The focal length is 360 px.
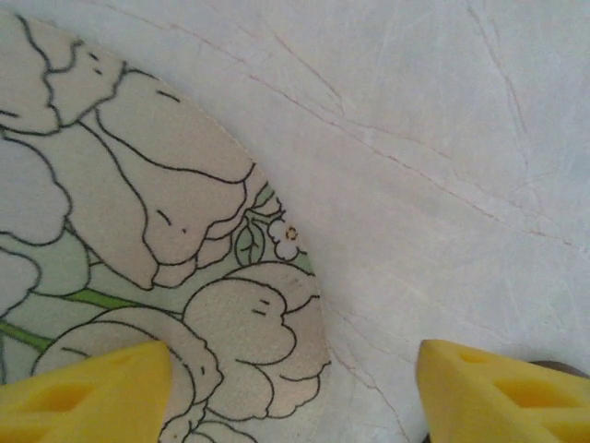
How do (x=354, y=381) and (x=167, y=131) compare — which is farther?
(x=354, y=381)

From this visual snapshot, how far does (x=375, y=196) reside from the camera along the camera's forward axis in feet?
0.357

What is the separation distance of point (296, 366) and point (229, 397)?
0.021 metres

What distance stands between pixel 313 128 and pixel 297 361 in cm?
6.8

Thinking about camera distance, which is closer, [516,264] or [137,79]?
[137,79]

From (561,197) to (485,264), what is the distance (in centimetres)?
4.0

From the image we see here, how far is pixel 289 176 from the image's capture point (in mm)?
100

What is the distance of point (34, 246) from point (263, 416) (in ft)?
0.257

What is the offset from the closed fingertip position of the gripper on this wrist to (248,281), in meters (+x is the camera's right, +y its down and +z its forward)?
(-0.012, -0.019, 0.007)

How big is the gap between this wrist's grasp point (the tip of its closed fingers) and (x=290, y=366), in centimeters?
1.8

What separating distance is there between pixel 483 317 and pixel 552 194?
0.167 ft

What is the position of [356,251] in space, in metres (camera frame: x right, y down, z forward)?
(0.020, 0.009, 0.110)

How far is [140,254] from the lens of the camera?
91 mm

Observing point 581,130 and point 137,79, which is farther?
point 581,130

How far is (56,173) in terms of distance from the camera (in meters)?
0.083

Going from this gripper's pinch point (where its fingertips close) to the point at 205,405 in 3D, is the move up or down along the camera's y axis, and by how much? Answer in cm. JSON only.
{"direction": "down", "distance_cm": 1.7}

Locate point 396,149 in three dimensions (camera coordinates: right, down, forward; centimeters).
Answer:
(3.2, -2.2, 10.8)

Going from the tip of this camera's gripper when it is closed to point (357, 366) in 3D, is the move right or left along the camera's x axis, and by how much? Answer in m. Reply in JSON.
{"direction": "right", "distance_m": 0.021}

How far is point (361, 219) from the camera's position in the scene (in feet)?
0.357

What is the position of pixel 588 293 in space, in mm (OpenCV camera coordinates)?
(119, 28, 143)

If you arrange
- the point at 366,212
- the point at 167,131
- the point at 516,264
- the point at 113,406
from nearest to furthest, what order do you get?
the point at 113,406
the point at 167,131
the point at 366,212
the point at 516,264

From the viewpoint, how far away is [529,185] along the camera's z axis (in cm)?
12.5

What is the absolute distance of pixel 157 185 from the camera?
8.9 cm

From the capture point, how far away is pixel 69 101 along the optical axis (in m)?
0.081

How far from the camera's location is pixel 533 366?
7.3 centimetres

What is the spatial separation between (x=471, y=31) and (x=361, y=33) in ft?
0.122

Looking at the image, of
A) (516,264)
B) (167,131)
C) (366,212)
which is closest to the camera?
(167,131)
